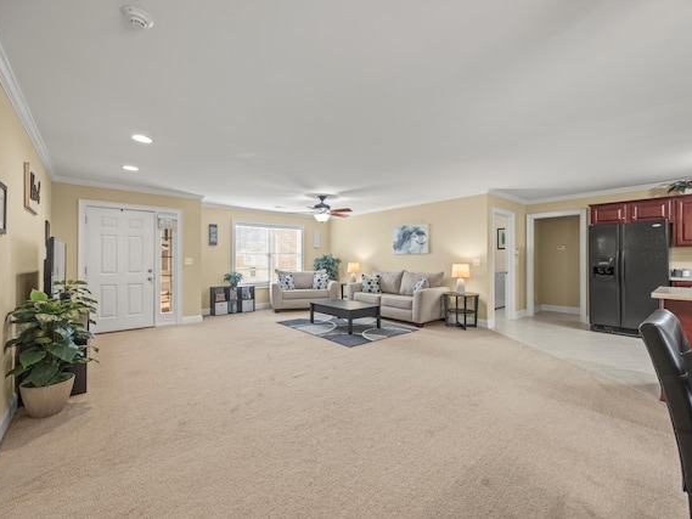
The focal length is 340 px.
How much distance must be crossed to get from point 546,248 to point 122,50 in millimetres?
8318

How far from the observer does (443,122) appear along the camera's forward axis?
299 cm

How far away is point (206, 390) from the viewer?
121 inches

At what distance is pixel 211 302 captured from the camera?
23.6 ft

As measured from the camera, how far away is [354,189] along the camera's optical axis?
5.74 meters

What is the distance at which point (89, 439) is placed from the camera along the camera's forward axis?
7.46ft

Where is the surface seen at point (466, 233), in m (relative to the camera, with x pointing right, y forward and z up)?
(2.21, 6.23, 0.47)

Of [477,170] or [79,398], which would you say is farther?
[477,170]

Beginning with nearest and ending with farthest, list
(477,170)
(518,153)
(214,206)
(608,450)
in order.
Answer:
(608,450), (518,153), (477,170), (214,206)

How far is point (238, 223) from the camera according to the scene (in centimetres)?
780

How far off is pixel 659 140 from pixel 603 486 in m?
3.43

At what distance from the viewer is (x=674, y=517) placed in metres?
1.60

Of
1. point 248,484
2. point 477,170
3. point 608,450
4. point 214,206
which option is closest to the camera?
point 248,484

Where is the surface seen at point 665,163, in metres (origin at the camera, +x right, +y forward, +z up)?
(3.98, 4.25, 1.20)

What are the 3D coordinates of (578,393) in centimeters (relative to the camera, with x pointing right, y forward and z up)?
(208, 305, -120)

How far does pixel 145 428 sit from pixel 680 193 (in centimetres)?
726

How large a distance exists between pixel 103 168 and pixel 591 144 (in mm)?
5916

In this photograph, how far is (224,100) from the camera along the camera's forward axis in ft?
8.54

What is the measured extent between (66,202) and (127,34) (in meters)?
4.40

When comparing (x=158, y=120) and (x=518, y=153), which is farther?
(x=518, y=153)

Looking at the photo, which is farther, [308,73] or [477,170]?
[477,170]

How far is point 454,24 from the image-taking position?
1757mm

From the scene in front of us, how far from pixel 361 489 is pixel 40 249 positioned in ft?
14.7
